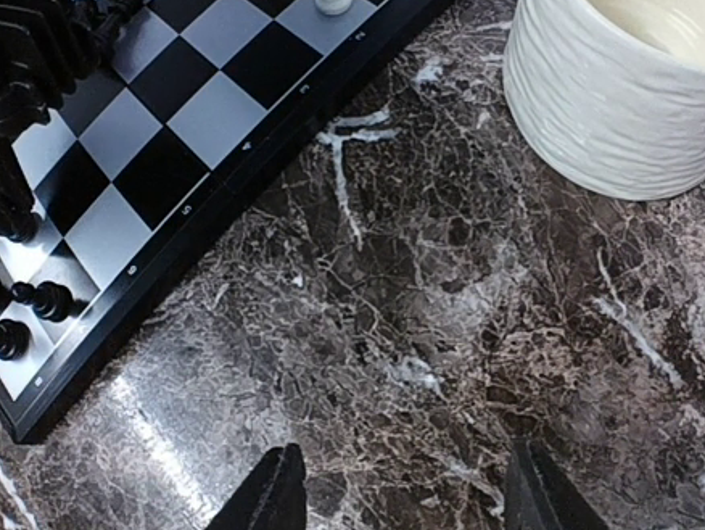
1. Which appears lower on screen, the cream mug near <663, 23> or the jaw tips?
The jaw tips are lower in the picture.
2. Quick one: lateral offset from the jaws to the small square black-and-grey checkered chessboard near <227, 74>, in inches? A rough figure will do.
Maybe 3 in to the left.
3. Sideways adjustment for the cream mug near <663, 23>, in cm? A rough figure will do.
Just about 10 cm to the right.
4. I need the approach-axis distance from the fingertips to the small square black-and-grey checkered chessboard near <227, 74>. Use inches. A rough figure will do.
6 in in the pointing direction.
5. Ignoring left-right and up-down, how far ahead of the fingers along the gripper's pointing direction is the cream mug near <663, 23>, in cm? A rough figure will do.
It's 14 cm.
